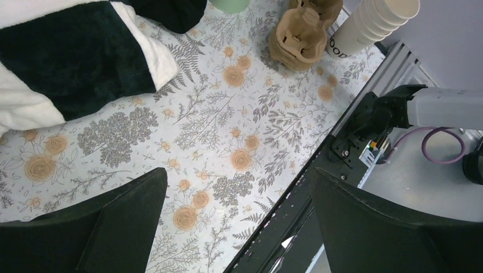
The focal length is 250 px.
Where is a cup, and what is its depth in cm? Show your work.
Pixel: (398, 11)
Endpoints: (379, 12), (417, 12)
Apparent size = 417 - 379 = 38 px
True size ~ 6.6 cm
Distance = focal length * true size / apparent size = 250 * 6.6 / 38 = 43.4 cm
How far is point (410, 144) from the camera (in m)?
0.619
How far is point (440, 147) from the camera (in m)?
0.650
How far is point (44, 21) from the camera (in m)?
0.284
